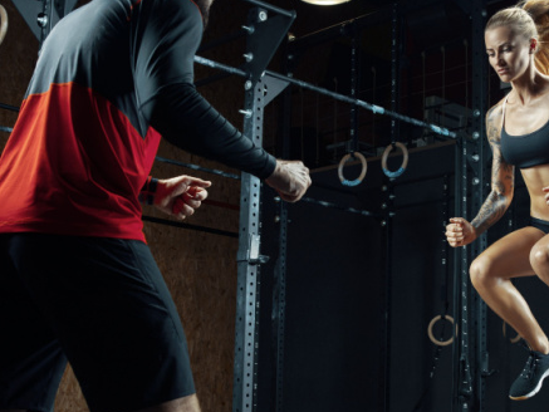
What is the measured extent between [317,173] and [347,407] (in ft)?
6.27

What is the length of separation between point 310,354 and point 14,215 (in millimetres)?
5598

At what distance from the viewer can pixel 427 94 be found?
30.9ft

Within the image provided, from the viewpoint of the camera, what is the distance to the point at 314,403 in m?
6.89

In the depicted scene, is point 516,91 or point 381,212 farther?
point 381,212

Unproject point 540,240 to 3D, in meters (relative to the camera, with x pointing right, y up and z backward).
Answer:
(1.16, -0.15, -3.90)

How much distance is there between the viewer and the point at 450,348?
19.8ft

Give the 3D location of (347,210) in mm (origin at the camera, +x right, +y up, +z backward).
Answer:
(510, -31, -6351)

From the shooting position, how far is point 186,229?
7.26 metres

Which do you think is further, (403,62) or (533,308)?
(403,62)

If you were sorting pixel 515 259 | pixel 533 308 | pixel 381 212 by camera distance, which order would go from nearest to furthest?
pixel 515 259
pixel 533 308
pixel 381 212

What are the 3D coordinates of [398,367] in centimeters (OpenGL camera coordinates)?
(88, -114, -637)

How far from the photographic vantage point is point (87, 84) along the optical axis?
161cm

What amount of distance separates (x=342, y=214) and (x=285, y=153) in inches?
27.1

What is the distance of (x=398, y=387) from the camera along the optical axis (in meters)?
6.34

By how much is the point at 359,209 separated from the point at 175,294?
1.58 m

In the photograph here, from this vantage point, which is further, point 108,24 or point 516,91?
point 516,91

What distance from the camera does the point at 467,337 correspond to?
4.72 m

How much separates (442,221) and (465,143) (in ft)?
3.81

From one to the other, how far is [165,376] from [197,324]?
5.90 metres

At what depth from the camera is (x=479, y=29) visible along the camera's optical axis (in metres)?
4.90

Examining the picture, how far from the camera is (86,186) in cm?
156

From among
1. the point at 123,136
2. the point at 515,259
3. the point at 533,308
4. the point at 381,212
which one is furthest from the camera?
the point at 381,212
